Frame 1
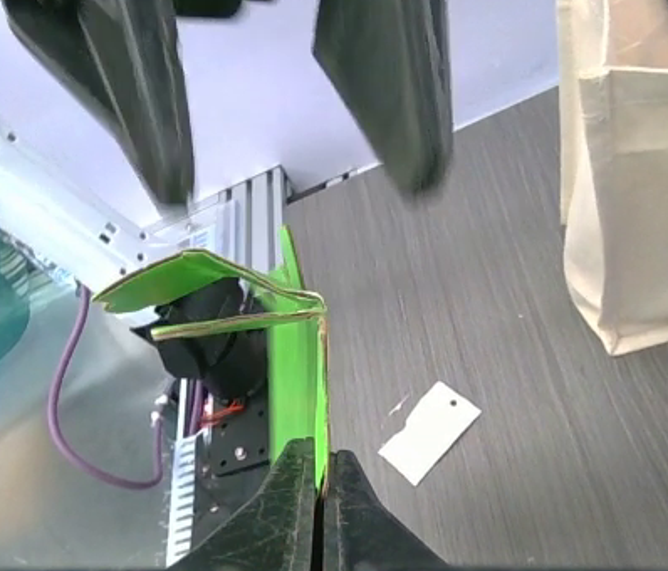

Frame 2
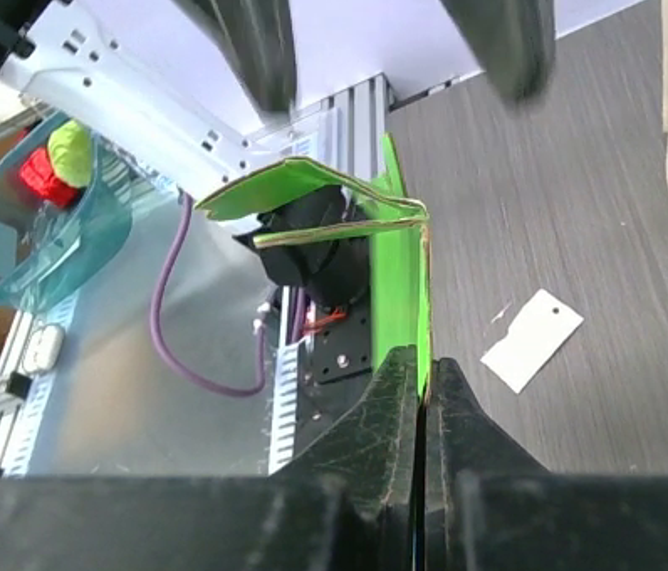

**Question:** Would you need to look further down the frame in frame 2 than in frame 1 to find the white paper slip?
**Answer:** no

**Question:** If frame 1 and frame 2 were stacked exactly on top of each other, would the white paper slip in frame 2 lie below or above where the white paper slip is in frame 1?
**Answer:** above

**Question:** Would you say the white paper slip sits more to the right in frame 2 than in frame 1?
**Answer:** yes

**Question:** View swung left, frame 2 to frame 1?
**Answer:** no

